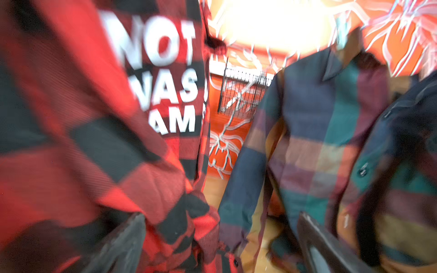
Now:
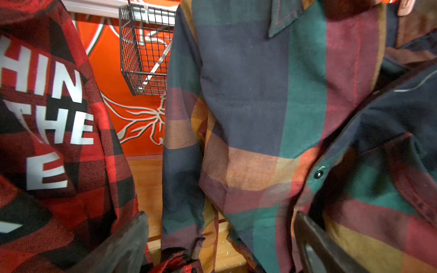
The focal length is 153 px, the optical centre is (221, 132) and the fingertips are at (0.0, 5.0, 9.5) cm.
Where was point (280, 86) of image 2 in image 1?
[329, 104]
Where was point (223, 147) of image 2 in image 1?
[286, 138]
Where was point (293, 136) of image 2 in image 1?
[334, 132]
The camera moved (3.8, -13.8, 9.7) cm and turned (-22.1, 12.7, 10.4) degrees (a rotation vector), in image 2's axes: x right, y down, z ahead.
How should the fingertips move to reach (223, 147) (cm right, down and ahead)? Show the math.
Same point in image 1: (286, 138)
Lens distortion: small
Without the rotation = (286, 138) rotated by (22.1, -12.7, -10.4) degrees = (246, 69)
Shift in y = 69 − 147 = -78 px
Pixels from centre = 69 − 132 = -63 px
Depth = (focal length × move down − pixels from centre × move ahead) ÷ shift = (153 × (-13.8) − (-63) × 9.7) ÷ (-78) = (-2111.4 − (-611.1)) ÷ (-78) = -1500.3 ÷ (-78) = 19.2 cm
Right of the camera = (x − centre x) × depth ÷ focal length = (223 − 221) × 19.2 ÷ 153 = 0.3 cm
Down from the camera = (y − centre y) × depth ÷ focal length = (147 − 132) × 19.2 ÷ 153 = 1.9 cm
Offset = (right, down, depth) − fingertips = (0.3, 1.9, 19.2) − (0.0, 5.0, 9.5) = (0.3, -3.1, 9.7) cm
Between the fingers? no
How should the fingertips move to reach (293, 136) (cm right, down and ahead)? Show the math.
Same point in image 1: (334, 132)
Lens distortion: small
Without the rotation = (334, 132) rotated by (22.1, -12.7, -10.4) degrees = (289, 56)
Shift in y = 56 − 136 = -80 px
Pixels from centre = 56 − 132 = -76 px
Depth = (focal length × move down − pixels from centre × move ahead) ÷ shift = (153 × (-13.8) − (-76) × 9.7) ÷ (-80) = (-2111.4 − (-737.2)) ÷ (-80) = -1374.2 ÷ (-80) = 17.2 cm
Right of the camera = (x − centre x) × depth ÷ focal length = (293 − 221) × 17.2 ÷ 153 = 8.1 cm
Down from the camera = (y − centre y) × depth ÷ focal length = (136 − 132) × 17.2 ÷ 153 = 0.4 cm
Offset = (right, down, depth) − fingertips = (8.1, 0.4, 17.2) − (0.0, 5.0, 9.5) = (8.1, -4.6, 7.7) cm
Between the fingers? no
